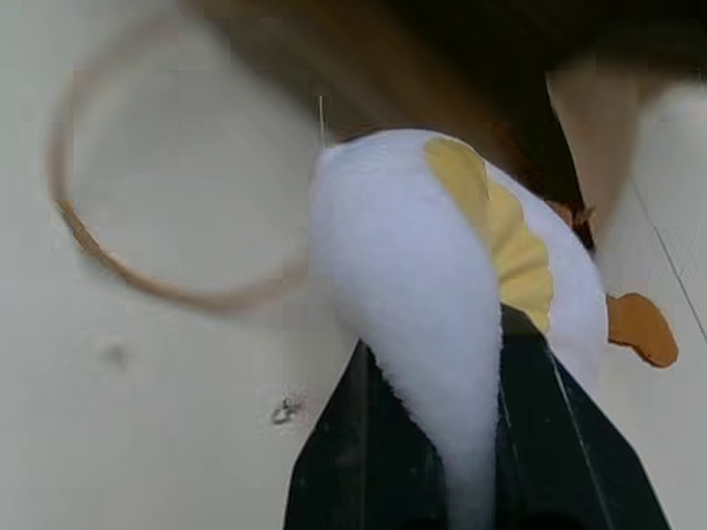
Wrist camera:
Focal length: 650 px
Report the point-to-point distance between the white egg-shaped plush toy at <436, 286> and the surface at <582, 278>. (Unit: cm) Approx. 5.6cm
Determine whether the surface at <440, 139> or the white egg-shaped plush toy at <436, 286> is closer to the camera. The white egg-shaped plush toy at <436, 286>
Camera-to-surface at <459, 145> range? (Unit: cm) Approx. 9.5cm
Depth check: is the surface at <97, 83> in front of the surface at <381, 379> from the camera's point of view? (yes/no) No
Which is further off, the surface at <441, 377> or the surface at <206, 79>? The surface at <206, 79>
